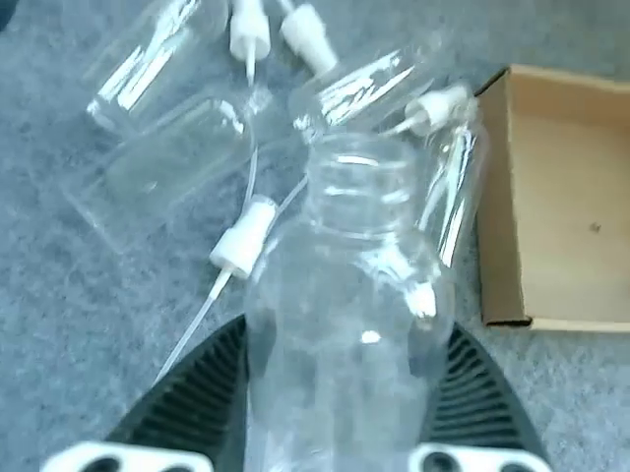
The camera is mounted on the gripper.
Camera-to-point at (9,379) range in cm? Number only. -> 20.0
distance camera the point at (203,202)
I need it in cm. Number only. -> 24.1
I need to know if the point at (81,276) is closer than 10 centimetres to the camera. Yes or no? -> no
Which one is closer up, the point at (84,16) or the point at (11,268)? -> point at (11,268)
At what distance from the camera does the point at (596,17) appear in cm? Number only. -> 35.4
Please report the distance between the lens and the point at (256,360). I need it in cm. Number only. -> 11.3
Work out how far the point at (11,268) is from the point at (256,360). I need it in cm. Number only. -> 16.5
